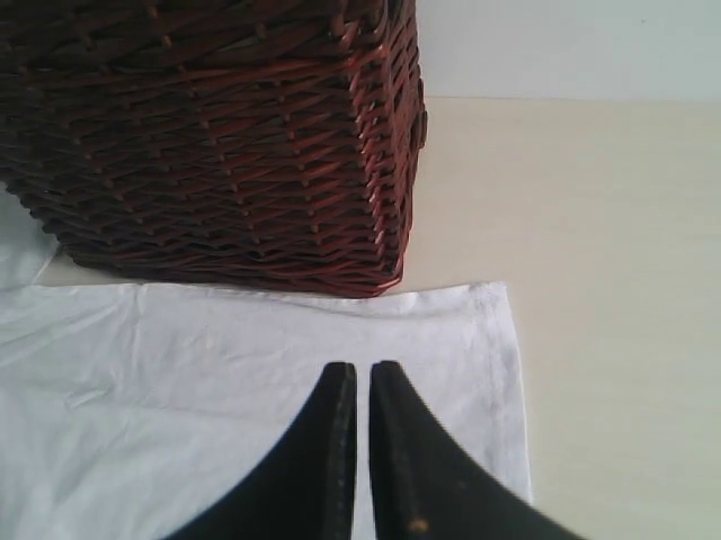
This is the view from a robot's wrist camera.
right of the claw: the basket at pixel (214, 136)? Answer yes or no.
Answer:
No
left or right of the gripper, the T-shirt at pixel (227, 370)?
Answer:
Confirmed: left.
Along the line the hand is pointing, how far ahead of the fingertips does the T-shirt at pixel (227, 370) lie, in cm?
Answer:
24.3 cm along the approach axis.
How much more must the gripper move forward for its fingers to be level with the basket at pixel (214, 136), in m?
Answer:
About 0.206 m, forward only.
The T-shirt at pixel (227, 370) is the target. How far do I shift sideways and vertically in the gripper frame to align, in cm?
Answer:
Move 9.3 cm left and 14.8 cm down.
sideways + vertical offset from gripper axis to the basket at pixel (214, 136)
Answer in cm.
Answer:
Go 7.8 cm left and 2.5 cm up.
